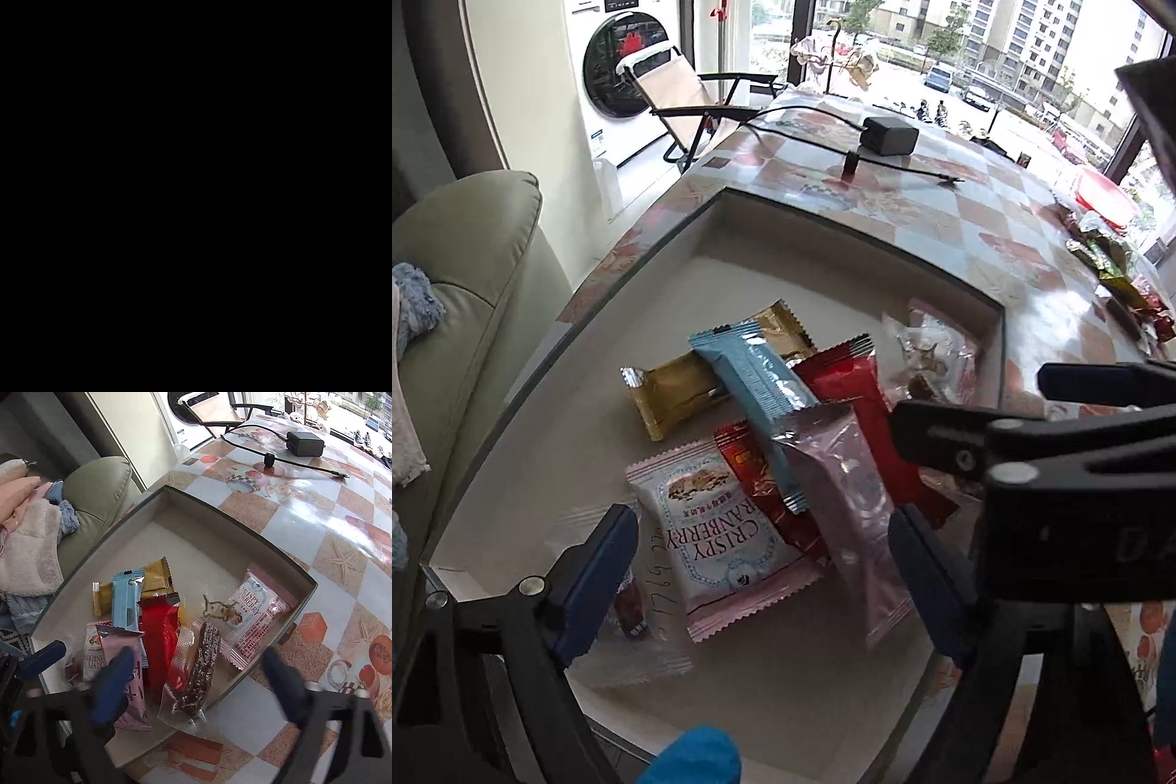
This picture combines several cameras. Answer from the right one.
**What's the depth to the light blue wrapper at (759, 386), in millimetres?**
The light blue wrapper at (759, 386) sits about 149mm away.

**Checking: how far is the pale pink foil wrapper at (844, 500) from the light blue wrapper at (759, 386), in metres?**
About 0.058m.

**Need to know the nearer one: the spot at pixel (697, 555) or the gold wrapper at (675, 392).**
That's the spot at pixel (697, 555).

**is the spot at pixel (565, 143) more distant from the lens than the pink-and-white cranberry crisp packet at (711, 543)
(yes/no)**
Yes.

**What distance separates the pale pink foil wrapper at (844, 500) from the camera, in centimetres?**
The camera is 11.7cm from the pale pink foil wrapper at (844, 500).

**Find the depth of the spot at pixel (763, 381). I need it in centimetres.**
15.1cm.

